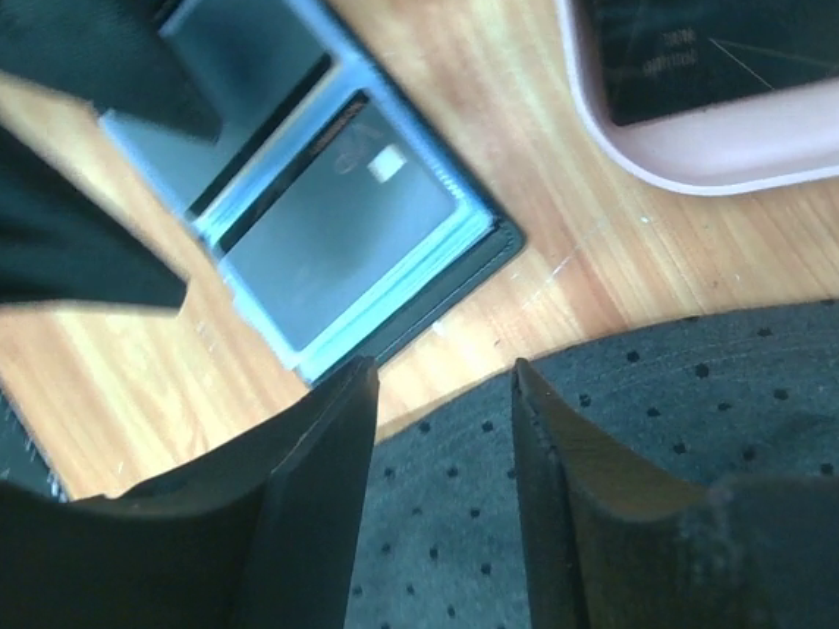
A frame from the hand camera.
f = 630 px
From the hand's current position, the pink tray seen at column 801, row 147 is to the right.
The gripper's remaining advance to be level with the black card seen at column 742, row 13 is 3.6 inches.
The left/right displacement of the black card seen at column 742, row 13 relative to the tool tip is 3.3 inches to the right.
